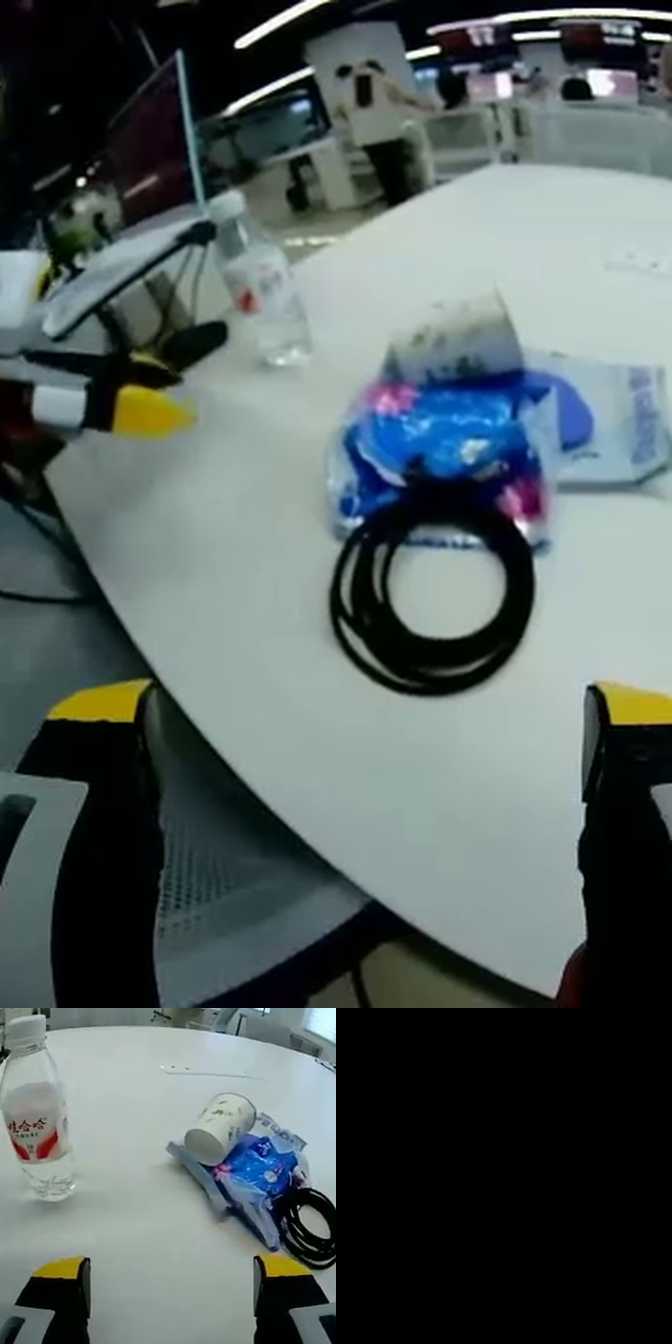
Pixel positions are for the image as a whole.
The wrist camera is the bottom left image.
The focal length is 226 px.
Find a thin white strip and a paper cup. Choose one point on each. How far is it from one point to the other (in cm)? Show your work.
Thin white strip: at (212, 1073), depth ≈ 53.3 cm
Paper cup: at (217, 1127), depth ≈ 23.6 cm
Gap in the image plane ≈ 19.0 cm
Depth gap = 53.3 - 23.6 = 29.7 cm
Total distance = √(gap in the image plane² + depth gap²) = √(19.0² + 29.7²) = 35.3 cm
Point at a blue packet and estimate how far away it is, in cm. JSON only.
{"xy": [260, 1167], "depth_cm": 26.9}
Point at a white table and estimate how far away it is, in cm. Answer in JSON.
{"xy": [144, 1119], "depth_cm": 33.8}
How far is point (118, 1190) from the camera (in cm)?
23.4
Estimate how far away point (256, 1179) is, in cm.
25.5
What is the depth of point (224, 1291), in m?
0.17
